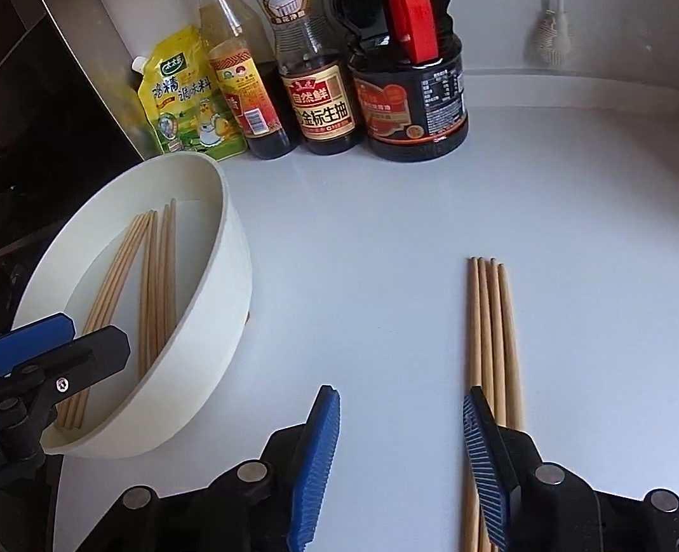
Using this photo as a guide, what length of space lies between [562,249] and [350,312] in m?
0.163

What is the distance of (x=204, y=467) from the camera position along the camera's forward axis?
0.788 ft

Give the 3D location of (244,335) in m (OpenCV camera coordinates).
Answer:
(-0.074, 0.044, 0.294)

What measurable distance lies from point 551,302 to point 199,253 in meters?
0.285

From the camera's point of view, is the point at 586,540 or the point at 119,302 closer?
the point at 586,540

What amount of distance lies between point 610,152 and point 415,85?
20.0 centimetres

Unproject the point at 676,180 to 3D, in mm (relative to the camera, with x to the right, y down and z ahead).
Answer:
(306, -100, 255)

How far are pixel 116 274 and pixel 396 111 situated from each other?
12.11 inches

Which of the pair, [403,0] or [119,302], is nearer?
[403,0]

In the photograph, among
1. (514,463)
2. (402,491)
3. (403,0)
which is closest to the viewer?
(514,463)

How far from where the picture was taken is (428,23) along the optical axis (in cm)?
23.9

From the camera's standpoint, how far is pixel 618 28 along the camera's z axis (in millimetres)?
259

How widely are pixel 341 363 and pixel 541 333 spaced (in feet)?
0.439

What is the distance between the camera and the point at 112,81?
369 millimetres

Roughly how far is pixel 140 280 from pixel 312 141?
0.217 meters

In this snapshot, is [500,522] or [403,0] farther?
[403,0]

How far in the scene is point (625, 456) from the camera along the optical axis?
0.533 ft

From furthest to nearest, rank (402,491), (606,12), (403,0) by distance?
(606,12), (403,0), (402,491)

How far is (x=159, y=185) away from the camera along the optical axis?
14.75 inches

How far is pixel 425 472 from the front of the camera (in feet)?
0.654

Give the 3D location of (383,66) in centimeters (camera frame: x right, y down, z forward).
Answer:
(3.0, -17.0, 28.2)

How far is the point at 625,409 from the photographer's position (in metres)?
0.178

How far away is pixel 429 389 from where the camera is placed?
8.97 inches
